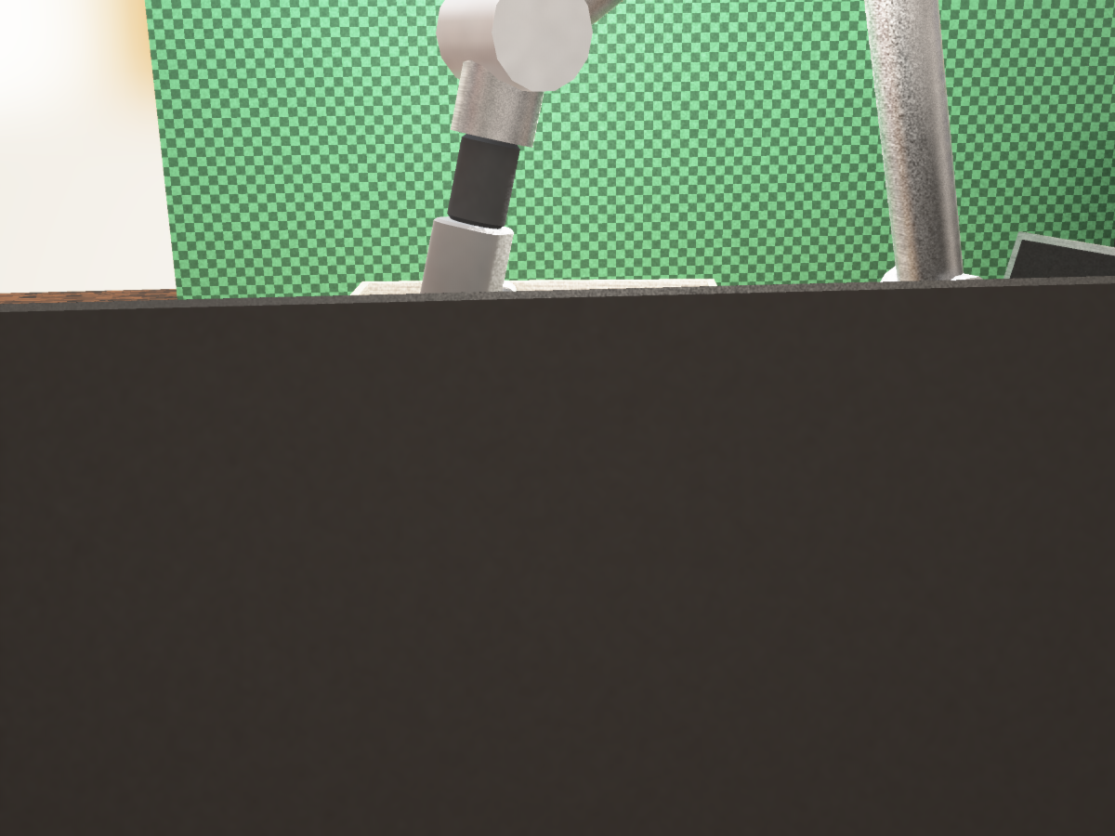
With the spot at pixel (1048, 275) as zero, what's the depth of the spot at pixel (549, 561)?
approx. -73.5 cm

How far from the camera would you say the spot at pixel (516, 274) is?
approx. 166.9 cm

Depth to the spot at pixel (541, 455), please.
approx. 64.9 cm

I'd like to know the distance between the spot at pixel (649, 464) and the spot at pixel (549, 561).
approx. 7.8 cm

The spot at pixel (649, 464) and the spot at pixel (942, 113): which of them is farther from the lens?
the spot at pixel (942, 113)

